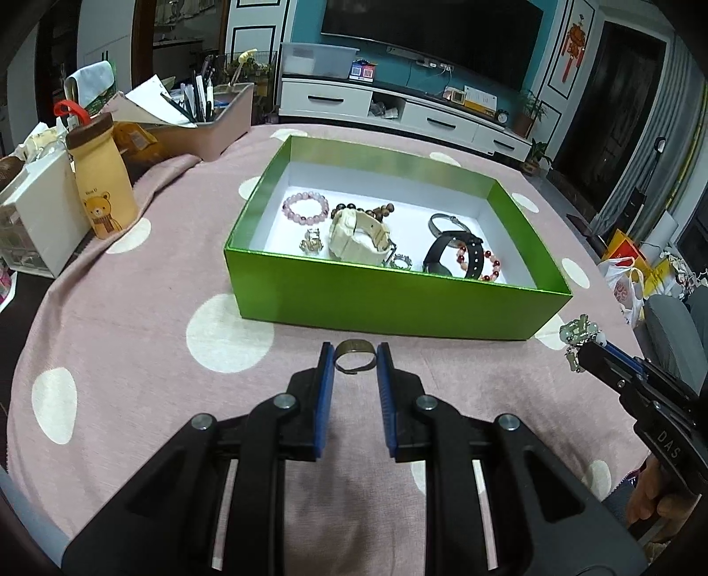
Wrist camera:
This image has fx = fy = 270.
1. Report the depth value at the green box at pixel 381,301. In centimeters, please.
approximately 17.6 centimeters
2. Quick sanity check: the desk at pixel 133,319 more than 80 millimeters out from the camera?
yes
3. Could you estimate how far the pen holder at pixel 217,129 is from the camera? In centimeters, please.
approximately 33.0 centimeters
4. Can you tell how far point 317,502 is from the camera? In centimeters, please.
approximately 12.4 centimeters
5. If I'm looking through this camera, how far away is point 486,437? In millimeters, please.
approximately 65 millimeters
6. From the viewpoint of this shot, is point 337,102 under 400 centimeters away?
yes
